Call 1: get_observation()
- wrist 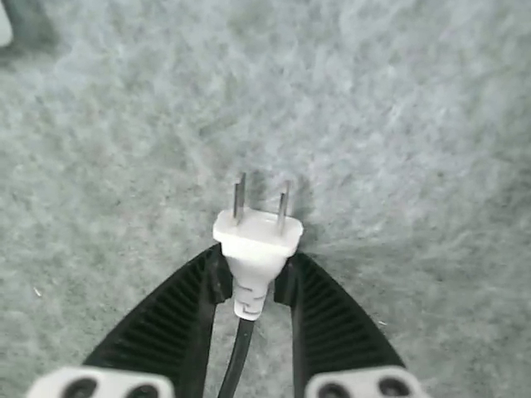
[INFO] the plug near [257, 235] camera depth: 0.106 m
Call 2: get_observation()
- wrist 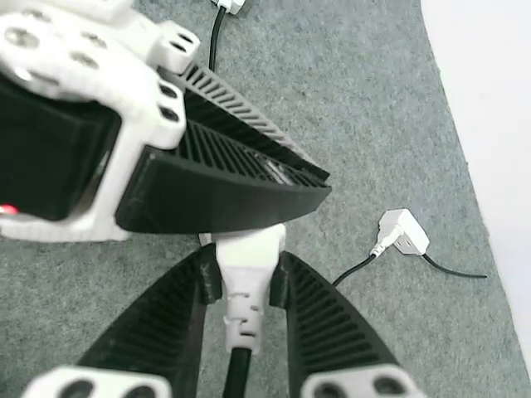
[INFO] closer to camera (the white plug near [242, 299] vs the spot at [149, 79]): the spot at [149, 79]
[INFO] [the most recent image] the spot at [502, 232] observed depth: 0.455 m
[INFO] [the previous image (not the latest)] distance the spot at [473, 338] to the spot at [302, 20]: 0.116 m
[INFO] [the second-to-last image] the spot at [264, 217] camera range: 0.112 m
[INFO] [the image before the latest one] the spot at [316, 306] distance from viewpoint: 0.099 m
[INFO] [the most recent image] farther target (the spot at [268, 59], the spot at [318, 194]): the spot at [268, 59]
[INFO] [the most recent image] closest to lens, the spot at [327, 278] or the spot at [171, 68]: the spot at [171, 68]
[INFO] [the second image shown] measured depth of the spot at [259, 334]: 0.119 m
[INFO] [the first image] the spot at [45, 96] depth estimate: 0.103 m
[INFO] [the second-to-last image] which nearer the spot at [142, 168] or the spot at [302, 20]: the spot at [302, 20]
